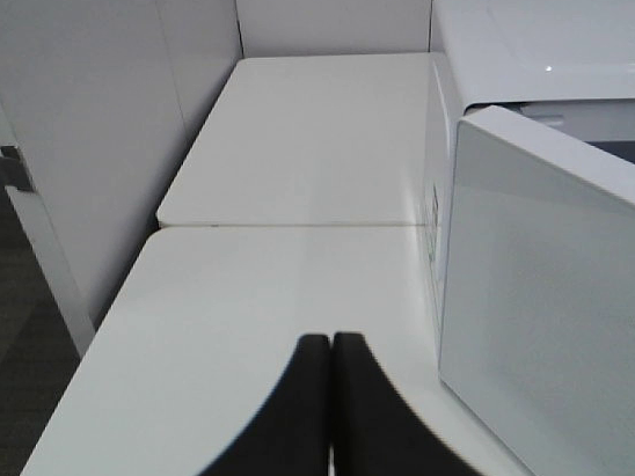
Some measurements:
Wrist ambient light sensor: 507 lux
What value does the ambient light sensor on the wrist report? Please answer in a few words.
507 lux
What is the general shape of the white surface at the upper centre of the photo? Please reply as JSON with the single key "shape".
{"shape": "four-sided, roughly rectangular"}
depth of pixel column 315, row 109 relative to pixel column 252, row 212, how much more
(in millimeters) A rough figure will do.
Roughly 215 millimeters
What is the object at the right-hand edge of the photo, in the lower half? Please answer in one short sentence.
It is a flat, pale grey panel standing at an angle.
How far from the camera would you say the point seen at column 563, row 322 is? (in millimeters) A rough figure will do.
Roughly 330 millimeters
What's the depth of pixel column 22, row 8 in this frame? (in millimeters) A rough figure will do.
Roughly 488 millimeters
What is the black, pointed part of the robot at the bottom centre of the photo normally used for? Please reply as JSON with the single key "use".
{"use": "gripping objects"}
